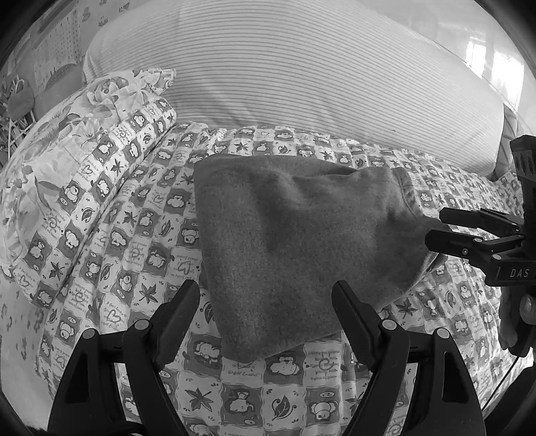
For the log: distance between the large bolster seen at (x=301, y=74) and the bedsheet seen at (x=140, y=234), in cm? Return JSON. {"result_cm": 45.3}
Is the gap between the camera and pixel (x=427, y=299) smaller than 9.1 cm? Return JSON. {"result": false}
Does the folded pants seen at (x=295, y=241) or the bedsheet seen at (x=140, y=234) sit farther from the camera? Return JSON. {"result": "bedsheet"}
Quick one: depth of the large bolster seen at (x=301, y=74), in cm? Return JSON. {"result_cm": 37.3}
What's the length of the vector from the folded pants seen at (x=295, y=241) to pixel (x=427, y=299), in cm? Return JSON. {"result_cm": 19.0}
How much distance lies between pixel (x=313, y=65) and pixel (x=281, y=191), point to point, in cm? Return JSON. {"result_cm": 35.9}
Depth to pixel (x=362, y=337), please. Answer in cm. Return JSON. {"result_cm": 7.1}
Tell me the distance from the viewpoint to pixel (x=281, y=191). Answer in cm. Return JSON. {"result_cm": 22.5}
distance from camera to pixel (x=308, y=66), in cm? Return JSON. {"result_cm": 35.7}
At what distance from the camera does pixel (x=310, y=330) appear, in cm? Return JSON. {"result_cm": 14.8}
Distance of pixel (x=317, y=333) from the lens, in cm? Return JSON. {"result_cm": 14.7}
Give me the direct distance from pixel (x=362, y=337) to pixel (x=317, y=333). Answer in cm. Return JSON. {"result_cm": 8.7}
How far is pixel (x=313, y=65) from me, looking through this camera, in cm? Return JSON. {"result_cm": 35.4}
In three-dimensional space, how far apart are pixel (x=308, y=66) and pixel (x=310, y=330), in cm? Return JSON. {"result_cm": 49.3}
